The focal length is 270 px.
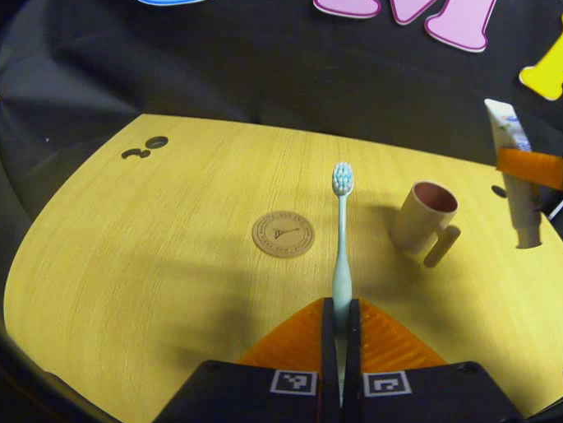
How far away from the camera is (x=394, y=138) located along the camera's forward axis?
1.844ft

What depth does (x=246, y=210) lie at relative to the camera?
40.7 cm

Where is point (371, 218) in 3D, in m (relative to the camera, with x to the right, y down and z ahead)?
(0.143, 0.014, 0.403)

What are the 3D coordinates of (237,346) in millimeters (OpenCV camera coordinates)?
(-57, 165, 251)

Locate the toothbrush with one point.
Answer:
(342, 230)

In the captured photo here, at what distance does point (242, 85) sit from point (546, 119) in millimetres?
776

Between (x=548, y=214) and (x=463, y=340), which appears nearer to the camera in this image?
(x=463, y=340)

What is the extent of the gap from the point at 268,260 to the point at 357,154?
0.347 metres

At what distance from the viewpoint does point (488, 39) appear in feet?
0.941

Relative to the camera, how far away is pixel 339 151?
0.550 meters

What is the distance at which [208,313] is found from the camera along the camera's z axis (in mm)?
278

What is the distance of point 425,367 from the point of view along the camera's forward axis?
0.223 ft

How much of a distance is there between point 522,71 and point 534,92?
0.270ft

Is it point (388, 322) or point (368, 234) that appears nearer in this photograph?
point (388, 322)

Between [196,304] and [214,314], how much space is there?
2.7cm

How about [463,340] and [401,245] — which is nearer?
[463,340]

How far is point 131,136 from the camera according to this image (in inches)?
20.95

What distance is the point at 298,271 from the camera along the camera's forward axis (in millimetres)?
331
